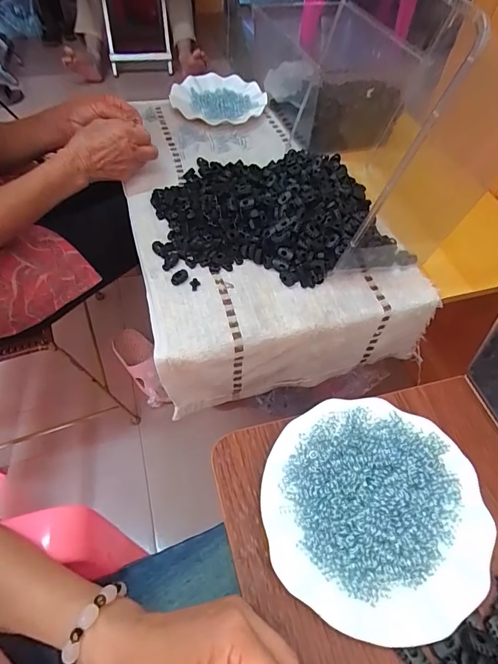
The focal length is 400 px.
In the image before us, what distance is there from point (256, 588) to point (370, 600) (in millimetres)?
88

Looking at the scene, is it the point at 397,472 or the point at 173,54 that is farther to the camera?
the point at 173,54

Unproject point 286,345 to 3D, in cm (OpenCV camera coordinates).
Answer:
(4.7, 1.7, 50.5)

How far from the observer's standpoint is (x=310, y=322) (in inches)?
19.67

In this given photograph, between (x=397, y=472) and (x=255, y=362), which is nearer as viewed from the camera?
(x=397, y=472)

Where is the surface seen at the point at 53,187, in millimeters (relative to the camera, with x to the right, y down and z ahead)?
(-253, -188, 523)

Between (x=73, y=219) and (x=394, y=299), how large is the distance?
22.05 inches

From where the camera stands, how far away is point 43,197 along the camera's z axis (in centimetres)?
52.8

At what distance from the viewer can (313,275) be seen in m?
0.526

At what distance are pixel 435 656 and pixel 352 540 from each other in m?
0.094

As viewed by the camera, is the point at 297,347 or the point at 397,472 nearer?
the point at 397,472

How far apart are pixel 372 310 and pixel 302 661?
36.9cm

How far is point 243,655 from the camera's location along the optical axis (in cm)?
24.2

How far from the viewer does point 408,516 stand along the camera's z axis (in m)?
0.323

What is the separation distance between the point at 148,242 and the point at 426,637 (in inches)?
19.78

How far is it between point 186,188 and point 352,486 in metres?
0.476

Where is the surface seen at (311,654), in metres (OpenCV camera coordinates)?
(0.047, 0.242, 0.302)

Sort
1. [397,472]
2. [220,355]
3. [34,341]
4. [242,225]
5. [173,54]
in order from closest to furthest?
[397,472] → [220,355] → [242,225] → [34,341] → [173,54]

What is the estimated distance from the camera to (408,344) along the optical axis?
602 mm

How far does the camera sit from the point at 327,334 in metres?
0.512

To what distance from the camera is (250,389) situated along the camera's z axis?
57.2 centimetres

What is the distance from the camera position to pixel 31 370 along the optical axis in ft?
2.997

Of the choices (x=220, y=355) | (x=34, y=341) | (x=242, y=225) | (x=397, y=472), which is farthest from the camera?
(x=34, y=341)
